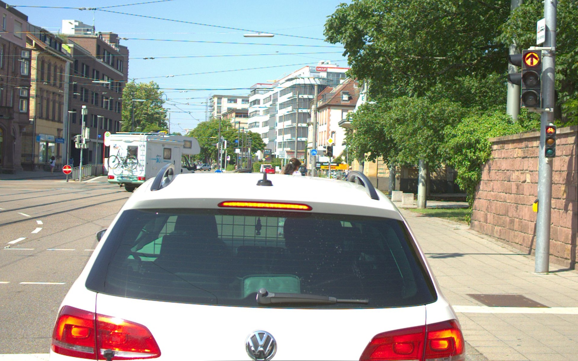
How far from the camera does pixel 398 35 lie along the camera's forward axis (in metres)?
26.3

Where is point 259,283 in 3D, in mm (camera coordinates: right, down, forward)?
(-103, 394, 3819)

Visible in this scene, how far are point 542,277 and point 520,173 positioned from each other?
5.41 metres

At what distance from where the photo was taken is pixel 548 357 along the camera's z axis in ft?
25.7

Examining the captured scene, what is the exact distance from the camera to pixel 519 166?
63.9 ft

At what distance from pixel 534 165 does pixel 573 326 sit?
9.09m

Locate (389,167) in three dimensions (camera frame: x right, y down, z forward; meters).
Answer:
(5.88, -0.52, 58.89)

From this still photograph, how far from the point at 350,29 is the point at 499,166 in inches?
320

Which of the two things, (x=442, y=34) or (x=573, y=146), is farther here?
(x=442, y=34)

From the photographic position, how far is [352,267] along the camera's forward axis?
12.3 feet

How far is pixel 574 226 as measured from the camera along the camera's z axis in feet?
51.7

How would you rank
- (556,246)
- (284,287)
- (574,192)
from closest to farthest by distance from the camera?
(284,287) < (556,246) < (574,192)

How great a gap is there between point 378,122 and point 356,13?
78.2 ft

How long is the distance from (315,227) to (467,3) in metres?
20.4

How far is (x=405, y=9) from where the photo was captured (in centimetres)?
2652

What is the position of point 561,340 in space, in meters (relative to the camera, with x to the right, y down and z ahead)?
(2.32, 1.38, 8.74)

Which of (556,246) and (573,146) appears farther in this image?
(573,146)

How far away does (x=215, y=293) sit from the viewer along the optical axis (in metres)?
3.61

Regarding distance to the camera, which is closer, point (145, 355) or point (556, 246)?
point (145, 355)

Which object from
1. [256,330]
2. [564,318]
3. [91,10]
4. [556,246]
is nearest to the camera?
[256,330]

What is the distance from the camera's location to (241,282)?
152 inches

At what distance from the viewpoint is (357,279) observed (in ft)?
12.3

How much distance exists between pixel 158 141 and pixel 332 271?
47562 mm
